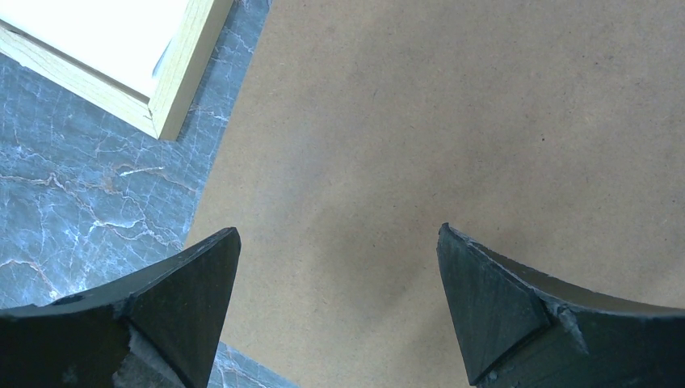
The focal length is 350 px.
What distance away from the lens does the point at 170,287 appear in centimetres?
8.9

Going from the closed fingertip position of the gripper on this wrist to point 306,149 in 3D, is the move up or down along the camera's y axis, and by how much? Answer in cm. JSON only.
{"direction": "up", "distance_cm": 4.3}

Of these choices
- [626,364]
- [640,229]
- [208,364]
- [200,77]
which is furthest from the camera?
[200,77]

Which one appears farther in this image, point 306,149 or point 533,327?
point 306,149

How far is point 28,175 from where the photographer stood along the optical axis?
0.802 ft

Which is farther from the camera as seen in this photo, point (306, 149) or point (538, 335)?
point (306, 149)

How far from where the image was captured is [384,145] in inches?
7.33

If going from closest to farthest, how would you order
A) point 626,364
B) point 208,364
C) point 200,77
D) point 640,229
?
point 626,364 → point 208,364 → point 640,229 → point 200,77

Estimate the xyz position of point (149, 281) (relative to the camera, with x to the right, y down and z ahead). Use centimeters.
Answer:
(-4.8, 2.1, 8.6)

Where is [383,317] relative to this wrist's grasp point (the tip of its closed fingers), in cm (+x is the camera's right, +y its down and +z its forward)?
(2.5, 5.0, 4.2)

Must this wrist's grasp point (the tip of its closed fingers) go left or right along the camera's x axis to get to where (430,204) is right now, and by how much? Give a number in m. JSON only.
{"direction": "right", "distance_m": 0.048}

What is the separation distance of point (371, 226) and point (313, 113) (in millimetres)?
70

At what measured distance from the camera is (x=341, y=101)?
19.0 centimetres

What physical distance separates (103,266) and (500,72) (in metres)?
0.27

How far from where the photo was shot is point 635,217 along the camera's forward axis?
16.2cm

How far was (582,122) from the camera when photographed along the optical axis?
16.5 centimetres

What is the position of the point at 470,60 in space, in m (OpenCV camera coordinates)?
(0.065, -0.068, 0.174)

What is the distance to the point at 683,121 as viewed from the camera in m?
0.16

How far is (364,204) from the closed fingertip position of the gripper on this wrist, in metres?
0.04

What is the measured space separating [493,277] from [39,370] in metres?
0.10

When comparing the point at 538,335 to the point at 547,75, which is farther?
the point at 547,75

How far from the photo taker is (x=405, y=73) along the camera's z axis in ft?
0.60

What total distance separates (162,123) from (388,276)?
6.10 inches

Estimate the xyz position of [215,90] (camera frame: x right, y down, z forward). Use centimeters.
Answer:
(-7.5, -6.2, 20.8)

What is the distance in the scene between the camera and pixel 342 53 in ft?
0.62

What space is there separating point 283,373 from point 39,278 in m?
0.19

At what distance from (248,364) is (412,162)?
0.16 m
